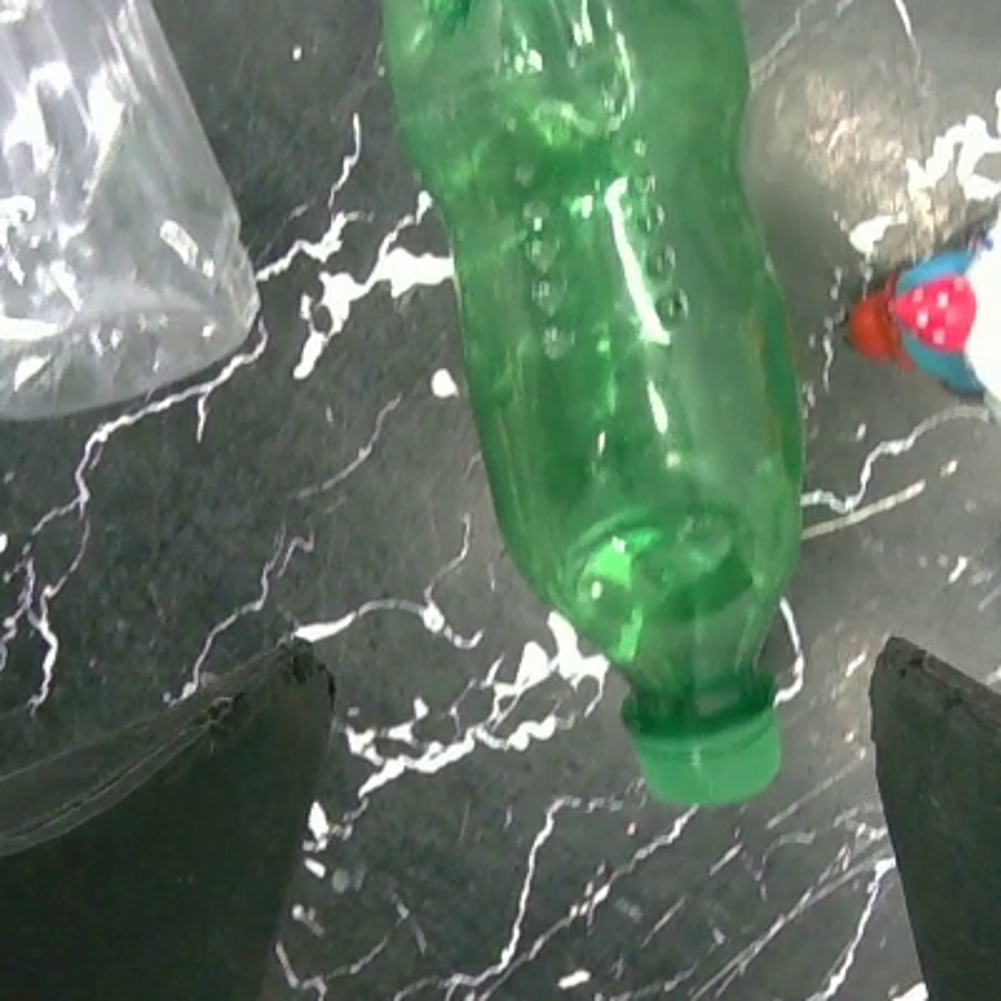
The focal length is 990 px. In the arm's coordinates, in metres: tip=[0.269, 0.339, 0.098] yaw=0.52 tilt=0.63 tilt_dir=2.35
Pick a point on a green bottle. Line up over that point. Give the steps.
Green bottle: at (568, 76)
Where the gripper would land: (625, 604)
Gap right in the picture: about -0.008 m
Gap up in the picture: about 0.085 m
Picture right, in the arm's axes = (cos(yaw), sin(yaw)) = (cos(0.52), sin(0.52)) = (0.868, 0.497)
Picture up, in the arm's axes = (-sin(yaw), cos(yaw)) = (-0.497, 0.868)
Move = gap right * picture right + gap up * picture up = -0.008 * (0.868, 0.497) + 0.085 * (-0.497, 0.868) = (-0.049, 0.070) m
Target = tip + move = (0.269, 0.339) + (-0.049, 0.070) = (0.220, 0.409) m
Length of the move = sqrt((-0.049)^2 + 0.070^2) = 0.085 m
Lined up already (within 0.02 m)? 0.085 >= 0.02, so no
